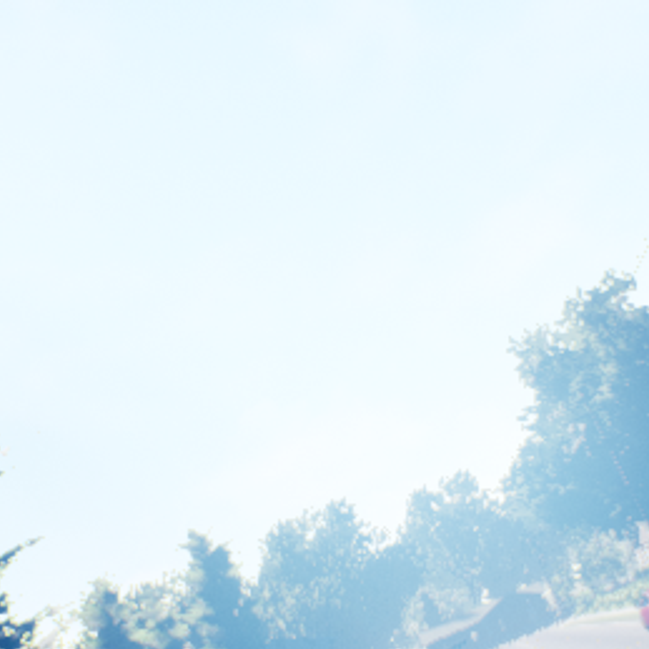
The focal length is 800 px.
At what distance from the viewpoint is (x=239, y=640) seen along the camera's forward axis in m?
50.2

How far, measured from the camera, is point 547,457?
60003 millimetres

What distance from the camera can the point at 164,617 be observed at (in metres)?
70.3

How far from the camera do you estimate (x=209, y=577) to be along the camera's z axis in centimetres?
5285

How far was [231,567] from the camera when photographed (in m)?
54.8

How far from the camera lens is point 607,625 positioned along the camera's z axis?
1925 inches

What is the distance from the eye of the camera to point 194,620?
52.5 m
